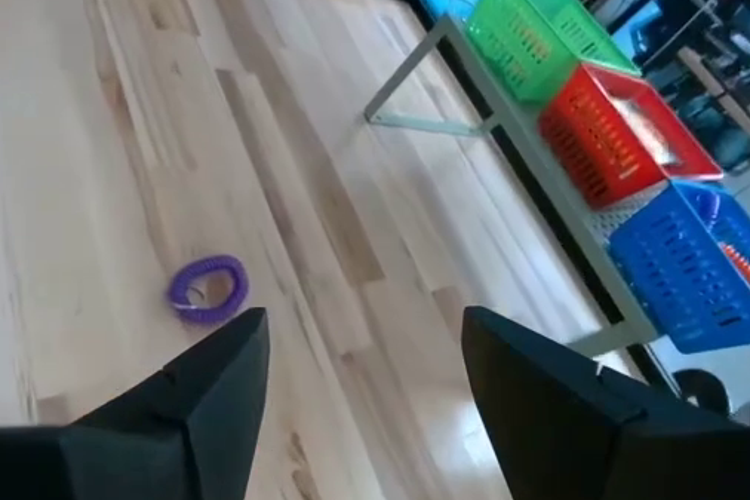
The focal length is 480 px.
how far left-right is the blue basket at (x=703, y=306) relative to the hand
Answer:
Right by 0.220 m
Compute the distance along the gripper's forward axis from the finger tips to the blue basket.
Answer:
0.165 m
What's the horizontal offset of the purple coil at (x=223, y=263) from the tool tip in this view?
Answer:
Left by 0.083 m
Still short of the purple coil at (x=223, y=263) after the jaws advance 0.42 m straight ahead? Reply YES or NO.
Answer:
NO
